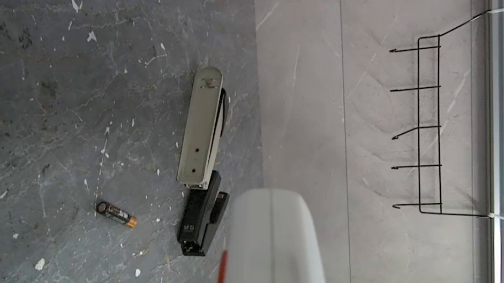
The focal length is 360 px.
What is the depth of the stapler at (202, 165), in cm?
43.3
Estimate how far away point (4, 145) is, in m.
0.220
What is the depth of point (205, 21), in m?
0.517
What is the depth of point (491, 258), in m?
0.720
